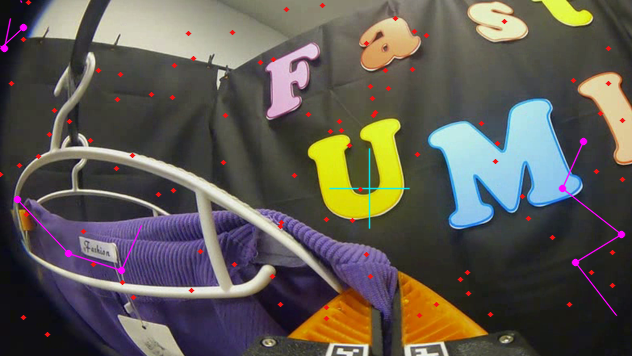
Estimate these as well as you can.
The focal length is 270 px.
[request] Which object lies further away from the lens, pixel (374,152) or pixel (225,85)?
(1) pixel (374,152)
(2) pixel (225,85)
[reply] 2
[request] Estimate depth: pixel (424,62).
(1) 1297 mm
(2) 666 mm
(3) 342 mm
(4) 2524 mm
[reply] 2
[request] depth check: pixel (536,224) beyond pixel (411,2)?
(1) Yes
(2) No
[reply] 2
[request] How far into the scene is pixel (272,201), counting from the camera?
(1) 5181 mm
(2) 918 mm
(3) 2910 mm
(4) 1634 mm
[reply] 2
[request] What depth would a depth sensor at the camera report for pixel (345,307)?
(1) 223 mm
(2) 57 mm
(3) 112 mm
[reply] 3
